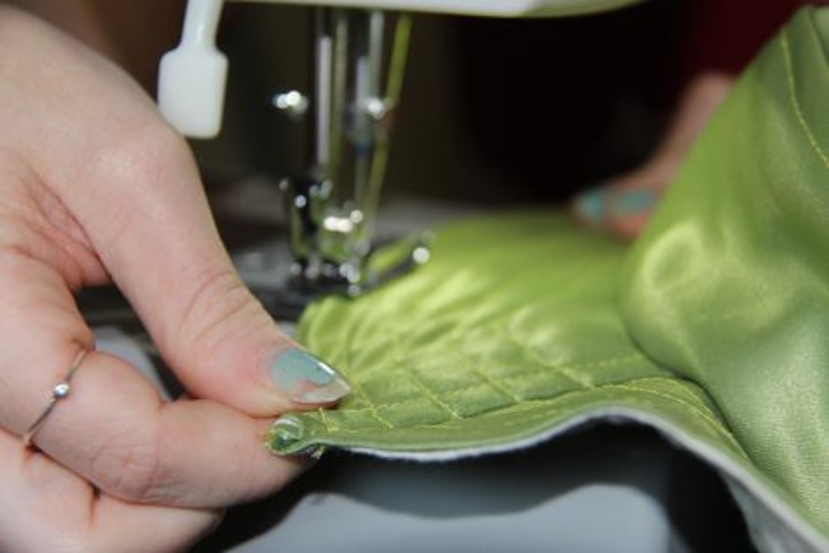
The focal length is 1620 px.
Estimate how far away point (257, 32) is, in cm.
39.2
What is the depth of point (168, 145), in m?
0.313
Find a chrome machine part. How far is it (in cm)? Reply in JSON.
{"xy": [344, 154], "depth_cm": 38.8}
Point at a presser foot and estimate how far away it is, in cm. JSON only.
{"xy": [341, 278], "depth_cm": 38.0}
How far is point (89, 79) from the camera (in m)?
0.315
